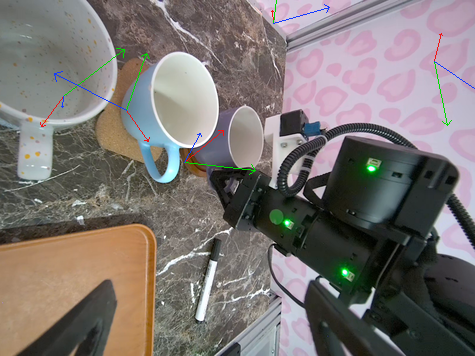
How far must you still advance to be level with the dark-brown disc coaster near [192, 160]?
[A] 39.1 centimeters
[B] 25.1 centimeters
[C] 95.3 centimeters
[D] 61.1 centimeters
[B]
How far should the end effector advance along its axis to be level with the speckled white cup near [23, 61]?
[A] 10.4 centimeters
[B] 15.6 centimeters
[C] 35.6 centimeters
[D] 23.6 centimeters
[B]
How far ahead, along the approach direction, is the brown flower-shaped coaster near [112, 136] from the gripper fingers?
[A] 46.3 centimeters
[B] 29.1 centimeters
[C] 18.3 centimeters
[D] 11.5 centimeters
[C]
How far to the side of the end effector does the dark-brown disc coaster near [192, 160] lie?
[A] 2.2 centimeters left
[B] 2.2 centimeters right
[A]
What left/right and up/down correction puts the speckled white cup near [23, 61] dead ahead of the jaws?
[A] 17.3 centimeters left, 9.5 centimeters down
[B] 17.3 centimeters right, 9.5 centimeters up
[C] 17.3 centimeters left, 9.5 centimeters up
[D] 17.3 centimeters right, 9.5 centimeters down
[C]
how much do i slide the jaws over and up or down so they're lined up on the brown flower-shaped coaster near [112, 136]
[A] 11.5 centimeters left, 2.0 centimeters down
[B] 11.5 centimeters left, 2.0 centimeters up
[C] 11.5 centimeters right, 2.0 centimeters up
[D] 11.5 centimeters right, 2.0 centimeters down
[B]
